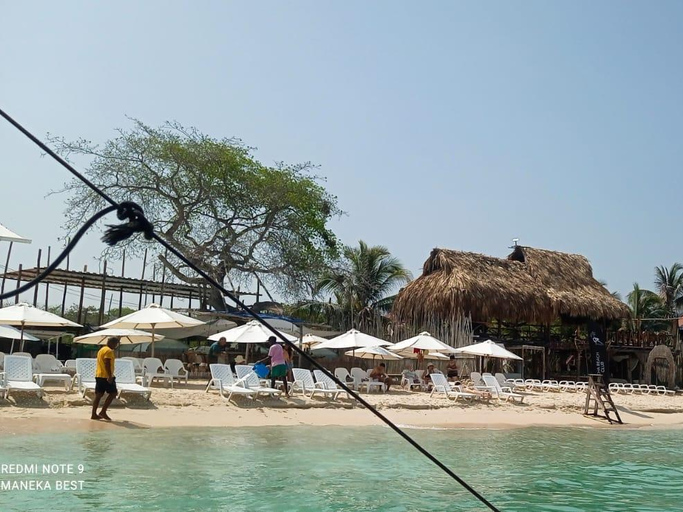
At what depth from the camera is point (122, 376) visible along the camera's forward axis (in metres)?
12.6

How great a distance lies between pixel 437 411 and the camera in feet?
50.6

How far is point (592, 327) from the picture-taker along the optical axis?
14876 mm

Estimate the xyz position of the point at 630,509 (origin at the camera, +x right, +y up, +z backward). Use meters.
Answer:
(3.11, -2.73, -7.72)

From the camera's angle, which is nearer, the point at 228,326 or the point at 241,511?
the point at 241,511

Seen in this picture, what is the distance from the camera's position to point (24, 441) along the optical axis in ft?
29.2

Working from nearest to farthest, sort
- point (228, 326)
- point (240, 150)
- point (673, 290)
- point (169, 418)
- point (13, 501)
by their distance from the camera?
point (13, 501) → point (169, 418) → point (228, 326) → point (240, 150) → point (673, 290)

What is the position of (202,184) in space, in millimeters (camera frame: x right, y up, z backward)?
(-4951, 2546, -25238)

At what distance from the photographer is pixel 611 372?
29.5 m

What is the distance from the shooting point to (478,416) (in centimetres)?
1505

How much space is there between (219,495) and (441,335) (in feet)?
53.3

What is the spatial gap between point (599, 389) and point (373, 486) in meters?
9.36

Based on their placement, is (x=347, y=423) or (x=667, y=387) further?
(x=667, y=387)

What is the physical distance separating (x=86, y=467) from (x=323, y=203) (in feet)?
68.7

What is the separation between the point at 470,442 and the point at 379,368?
665 centimetres

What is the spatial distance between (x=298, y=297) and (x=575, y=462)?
18.0 metres

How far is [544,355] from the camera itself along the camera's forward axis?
81.5 ft

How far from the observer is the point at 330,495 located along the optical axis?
750cm

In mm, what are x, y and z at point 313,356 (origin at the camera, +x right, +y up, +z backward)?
(-867, -3106, -21972)

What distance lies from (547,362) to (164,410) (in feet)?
62.9

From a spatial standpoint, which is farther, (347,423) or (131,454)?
(347,423)

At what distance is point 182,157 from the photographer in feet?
81.2

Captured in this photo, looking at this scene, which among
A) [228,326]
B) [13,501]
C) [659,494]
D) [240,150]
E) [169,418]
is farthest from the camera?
[240,150]
